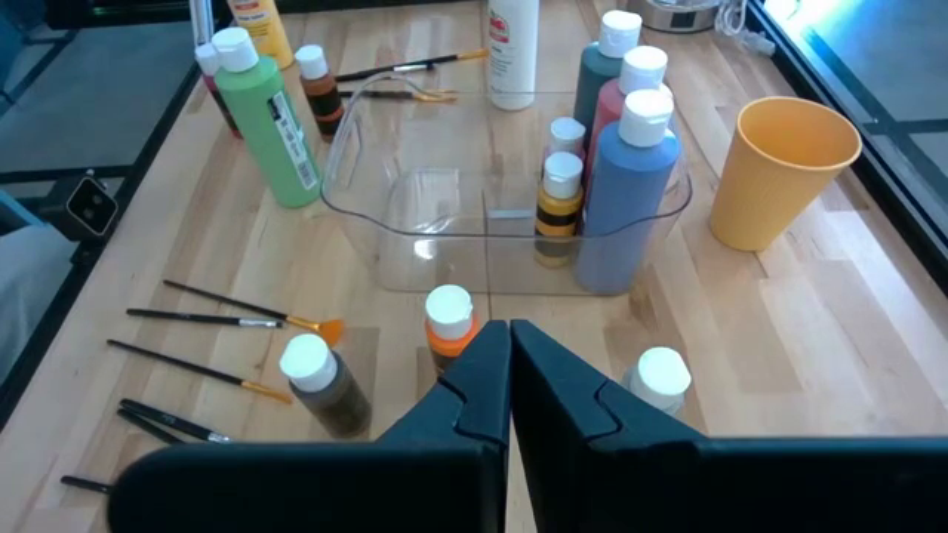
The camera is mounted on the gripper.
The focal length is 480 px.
- which is tinier in reality, the green paint bottle at (248, 79) or the smooth white cap at (449, 305)?
- The smooth white cap
- which direction does the green paint bottle at (248, 79) need to be dragged to reach the smooth white cap at (449, 305), right or left?
- Right
- Is the white bottle at (525, 36) a place that the smooth white cap at (449, 305) reaches by moving closer to the camera or farther from the camera?
- Farther
- In the picture, would the white bottle at (525, 36) be moved right or left to get to the green paint bottle at (248, 79)?
- Left
- To get to the smooth white cap at (449, 305), what vertical direction in the photo does the green paint bottle at (248, 79) need to move in?
- Down
